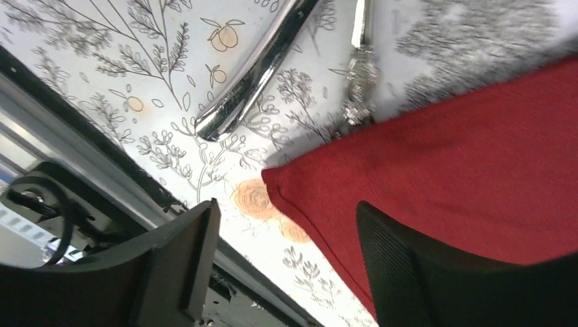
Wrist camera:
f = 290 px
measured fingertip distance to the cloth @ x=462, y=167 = 10 centimeters
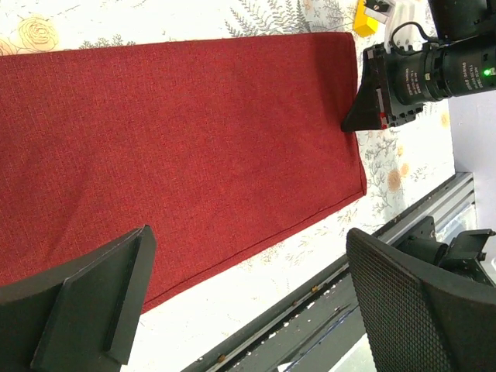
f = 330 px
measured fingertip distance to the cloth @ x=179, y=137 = 22 centimeters
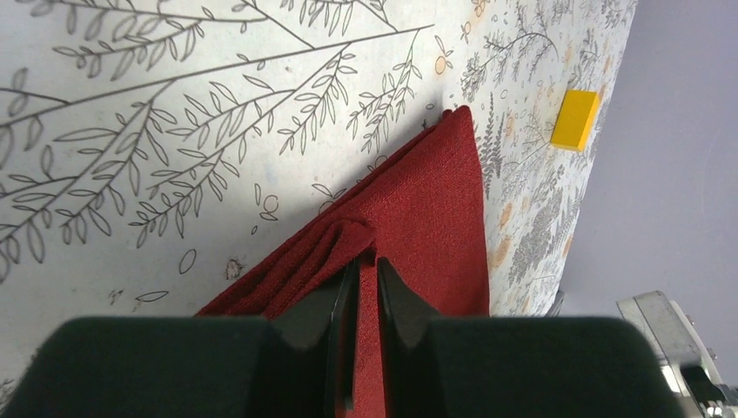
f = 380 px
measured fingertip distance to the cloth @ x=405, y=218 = 3 centimeters
